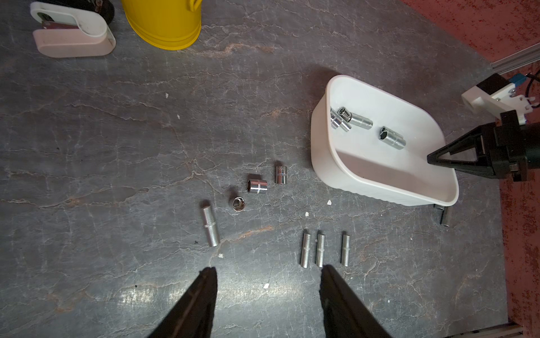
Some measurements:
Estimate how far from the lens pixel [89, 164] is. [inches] About 8.4 in from the camera.
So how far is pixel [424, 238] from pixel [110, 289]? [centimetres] approx 55.4 cm
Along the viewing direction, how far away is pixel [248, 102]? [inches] Close to 11.5 in.
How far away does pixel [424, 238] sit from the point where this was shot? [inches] Its depth is about 16.2 in.
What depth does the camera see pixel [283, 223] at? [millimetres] The depth is 293 mm.
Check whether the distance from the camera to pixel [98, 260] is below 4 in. No
